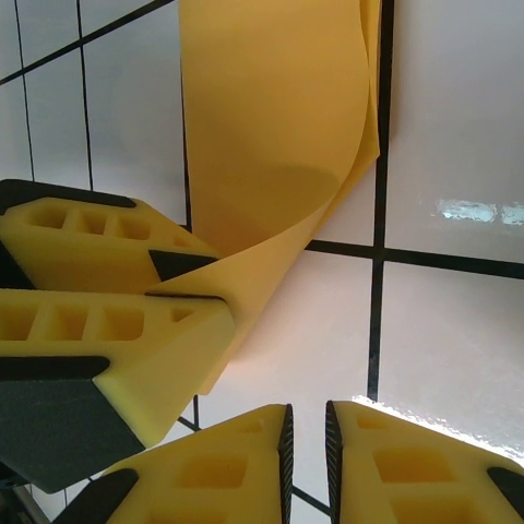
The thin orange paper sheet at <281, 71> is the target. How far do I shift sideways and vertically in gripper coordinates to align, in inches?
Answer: Left 0.4 inches / up 2.6 inches.
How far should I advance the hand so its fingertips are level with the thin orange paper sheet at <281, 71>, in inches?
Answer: Roughly 3.7 inches.
